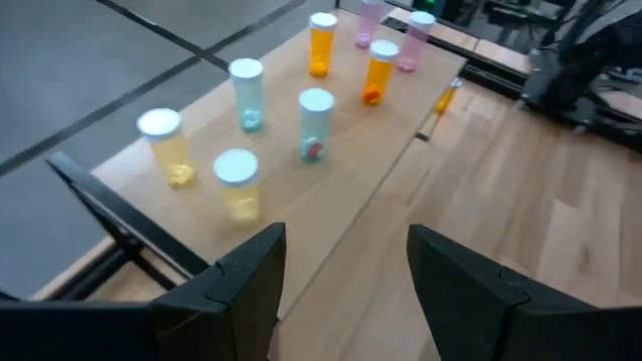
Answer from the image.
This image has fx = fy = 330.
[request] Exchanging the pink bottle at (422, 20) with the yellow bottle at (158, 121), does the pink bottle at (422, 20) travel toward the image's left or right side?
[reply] left
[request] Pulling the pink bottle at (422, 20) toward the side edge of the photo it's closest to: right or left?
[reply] right
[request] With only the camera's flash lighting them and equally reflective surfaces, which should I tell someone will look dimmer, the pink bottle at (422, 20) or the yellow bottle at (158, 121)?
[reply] the pink bottle
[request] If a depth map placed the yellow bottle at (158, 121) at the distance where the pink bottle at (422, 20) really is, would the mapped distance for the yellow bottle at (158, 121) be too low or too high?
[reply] too high
